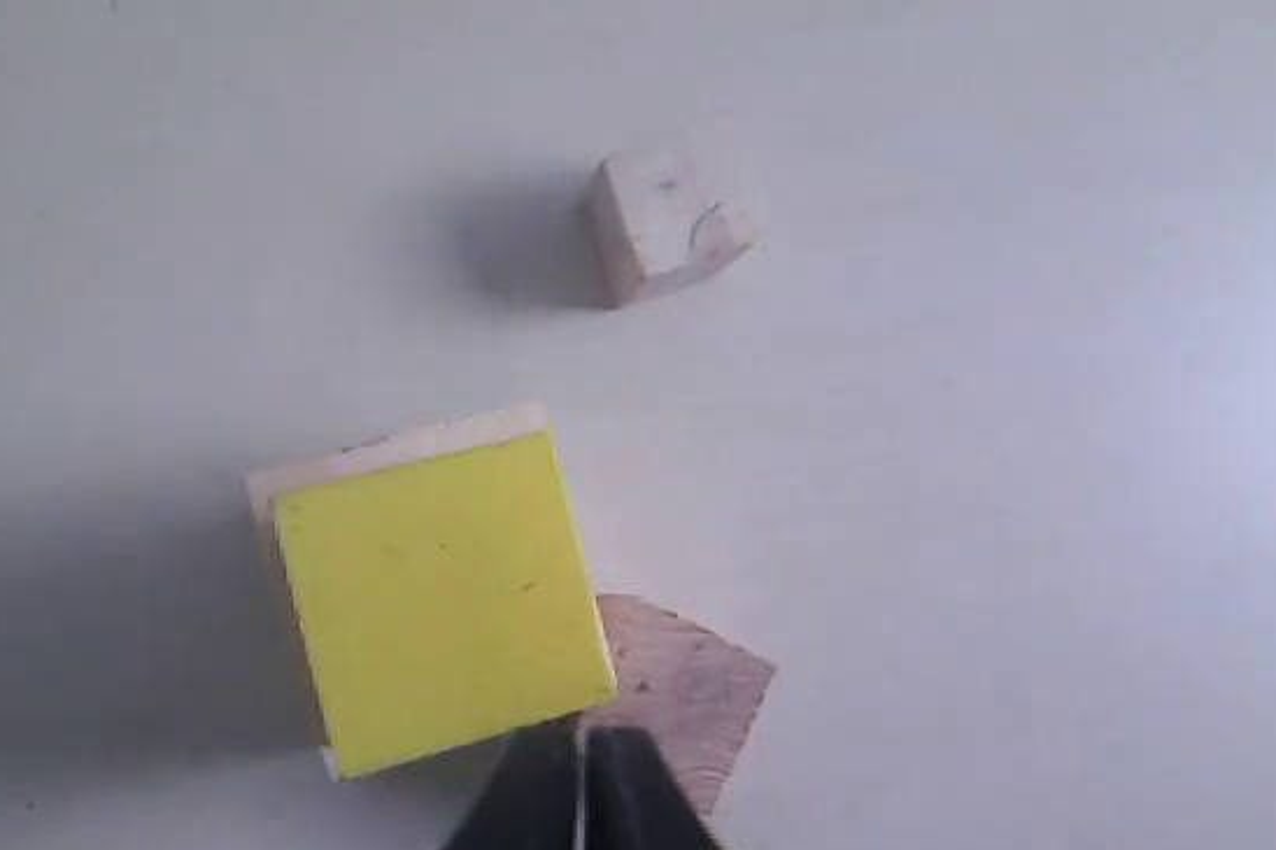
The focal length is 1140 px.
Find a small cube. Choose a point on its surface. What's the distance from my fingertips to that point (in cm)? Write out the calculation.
Where the fingertips would meet: pixel (596, 812), depth ~ 12.0 cm
Small cube: pixel (669, 231), depth ~ 36.6 cm
Ahead = object depth - fingertip depth = 36.6 - 12.0 = 24.6 cm
Right of the fingertips ~ 2.7 cm
Down from the fingertips ~ -12.0 cm
Straight-line distance = sqrt(ahead**2 + right**2 + down**2) = sqrt(24.6**2 + 2.7**2 + (-12.0)**2) = 27.5 cm
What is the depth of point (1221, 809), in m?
0.43
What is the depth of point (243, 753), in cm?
36.4
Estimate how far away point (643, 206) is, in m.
0.37
